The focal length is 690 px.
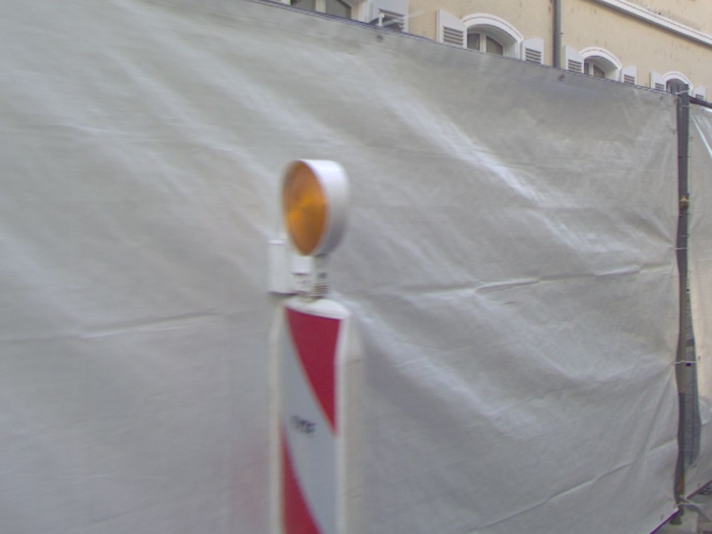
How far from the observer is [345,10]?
4.99ft

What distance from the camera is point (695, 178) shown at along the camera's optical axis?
2.99 m

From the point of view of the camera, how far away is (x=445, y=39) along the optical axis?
78.4 inches

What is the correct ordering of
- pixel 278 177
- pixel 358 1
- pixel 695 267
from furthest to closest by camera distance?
pixel 695 267, pixel 358 1, pixel 278 177

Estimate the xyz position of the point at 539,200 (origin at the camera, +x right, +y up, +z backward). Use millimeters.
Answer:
(622, 217, -2284)

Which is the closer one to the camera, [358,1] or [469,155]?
[358,1]

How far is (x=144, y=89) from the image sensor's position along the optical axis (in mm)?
1483

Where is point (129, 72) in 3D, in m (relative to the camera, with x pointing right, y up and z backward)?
(-0.42, 0.35, -1.27)

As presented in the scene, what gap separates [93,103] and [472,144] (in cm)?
108

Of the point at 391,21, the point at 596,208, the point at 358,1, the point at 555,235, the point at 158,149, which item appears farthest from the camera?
the point at 596,208

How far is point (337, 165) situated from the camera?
1797mm

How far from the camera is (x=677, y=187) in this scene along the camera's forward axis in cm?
287

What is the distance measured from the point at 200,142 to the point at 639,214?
2001 mm

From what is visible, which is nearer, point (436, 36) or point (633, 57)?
point (436, 36)

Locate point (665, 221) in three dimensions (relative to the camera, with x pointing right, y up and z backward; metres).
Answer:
(1.31, 0.19, -2.82)

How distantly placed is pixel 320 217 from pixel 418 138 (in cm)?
33

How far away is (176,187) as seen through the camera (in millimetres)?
1284

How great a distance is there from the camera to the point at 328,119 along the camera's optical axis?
1807 mm

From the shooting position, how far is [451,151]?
2013 millimetres

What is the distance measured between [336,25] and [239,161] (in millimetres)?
378

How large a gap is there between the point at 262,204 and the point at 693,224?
2.31 meters

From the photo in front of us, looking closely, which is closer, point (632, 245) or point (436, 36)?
point (436, 36)

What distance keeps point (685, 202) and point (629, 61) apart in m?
9.77
